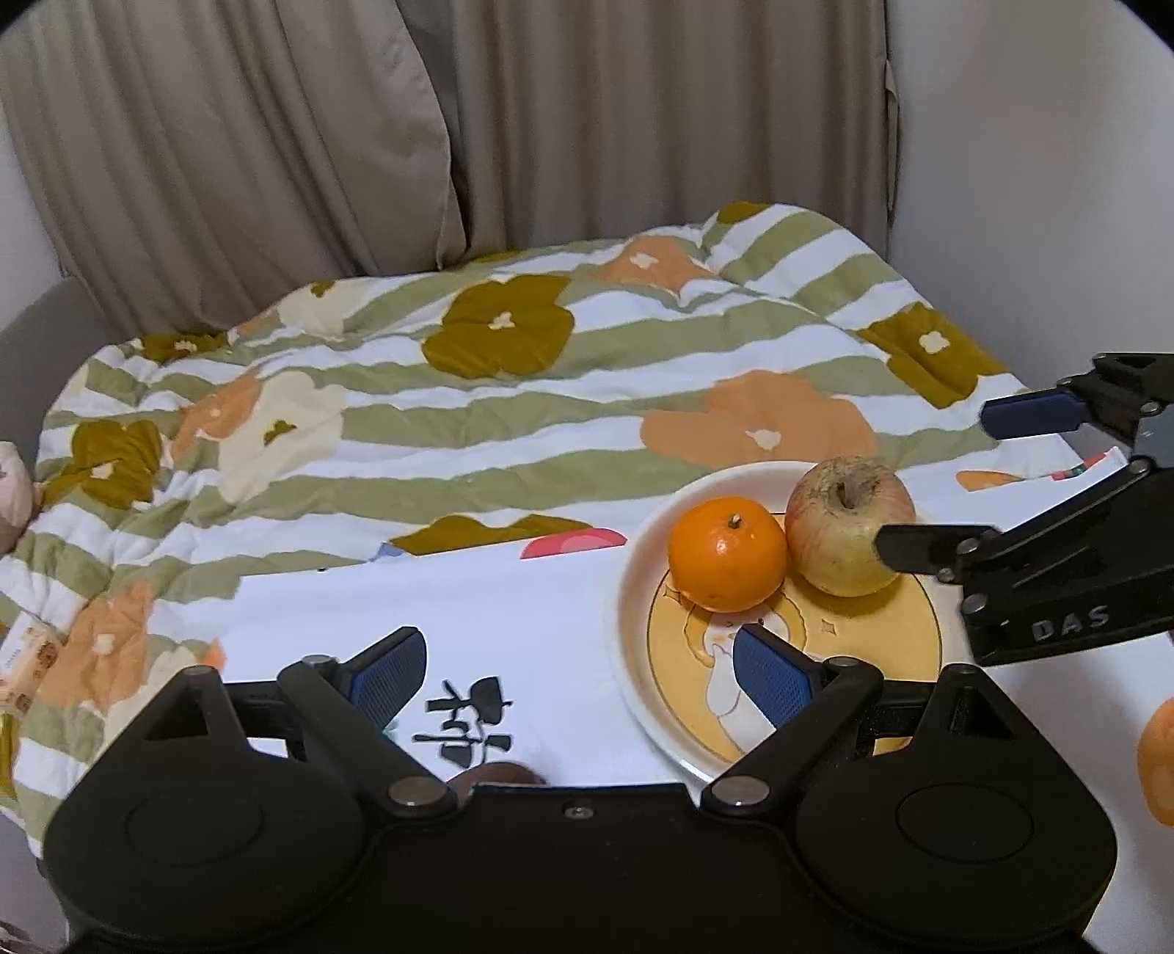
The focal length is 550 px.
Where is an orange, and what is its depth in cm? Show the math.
Location: (727, 555)
Endpoints: (721, 497), (734, 612)
Size in pixels = sqrt((734 - 721)**2 + (612 - 497)**2) = 116 px
Physical size ~ 5.7 cm
Distance = focal length * physical size / size in pixels = 550 * 5.7 / 116 = 27.0 cm
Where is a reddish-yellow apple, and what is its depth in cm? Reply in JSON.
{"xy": [848, 536], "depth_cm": 23.4}
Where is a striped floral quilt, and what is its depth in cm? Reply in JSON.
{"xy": [478, 412], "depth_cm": 73.7}
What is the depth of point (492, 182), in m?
0.99
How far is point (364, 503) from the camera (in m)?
0.66
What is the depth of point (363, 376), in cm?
81.6
